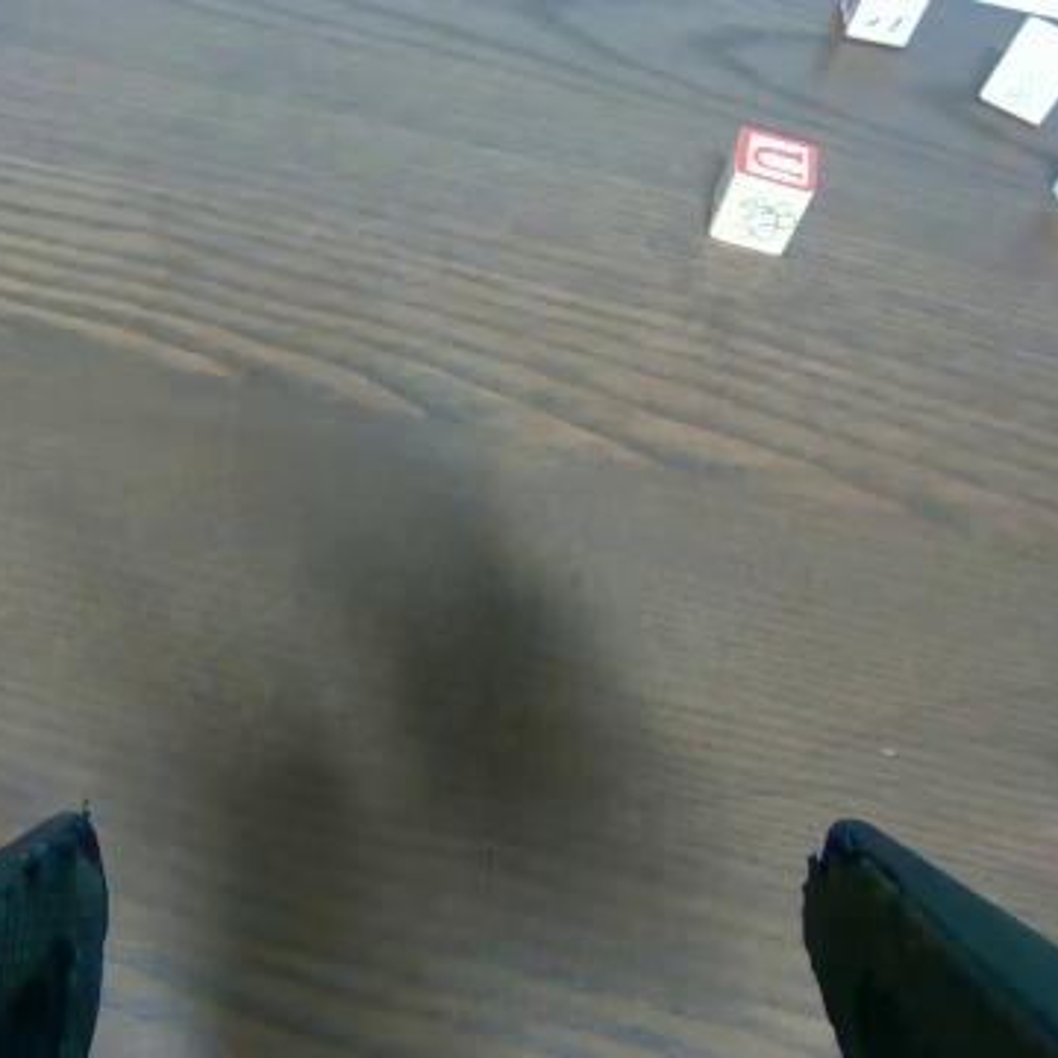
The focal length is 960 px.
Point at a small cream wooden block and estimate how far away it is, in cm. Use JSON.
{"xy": [768, 186], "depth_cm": 34.6}
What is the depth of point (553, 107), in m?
0.40
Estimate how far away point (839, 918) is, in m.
0.09
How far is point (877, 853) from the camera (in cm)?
8.3
